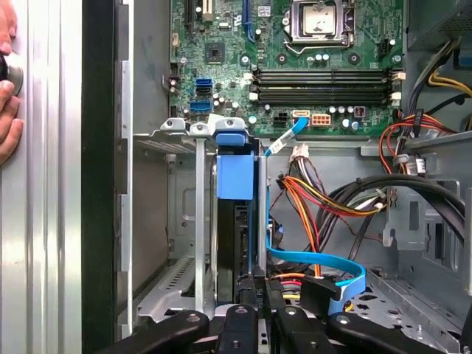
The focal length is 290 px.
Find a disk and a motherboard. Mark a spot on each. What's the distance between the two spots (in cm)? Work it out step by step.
Disk: at (234, 176), depth ≈ 17.5 cm
Motherboard: at (222, 52), depth ≈ 31.6 cm
Gap across the image ≈ 13.8 cm
Depth gap = 31.6 - 17.5 = 14.1 cm
Distance = √(gap across the image² + depth gap²) = √(13.8² + 14.1²) = 19.7 cm
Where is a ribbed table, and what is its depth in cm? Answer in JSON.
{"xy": [43, 221], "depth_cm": 34.9}
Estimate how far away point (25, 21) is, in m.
0.348
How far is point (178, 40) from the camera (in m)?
0.314
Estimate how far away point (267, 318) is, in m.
0.125
